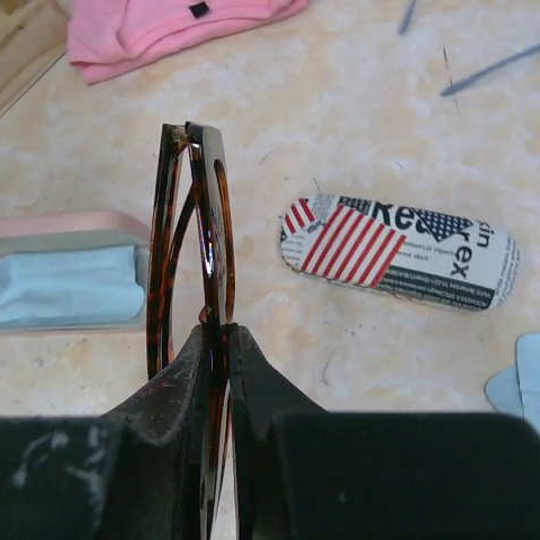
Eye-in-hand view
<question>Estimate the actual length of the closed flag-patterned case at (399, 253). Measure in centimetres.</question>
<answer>15.9</answer>
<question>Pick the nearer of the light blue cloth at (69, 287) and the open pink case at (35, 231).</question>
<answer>open pink case</answer>
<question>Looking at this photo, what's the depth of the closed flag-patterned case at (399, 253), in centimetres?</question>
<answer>29.5</answer>
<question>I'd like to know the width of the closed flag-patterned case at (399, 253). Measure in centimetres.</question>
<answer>6.1</answer>
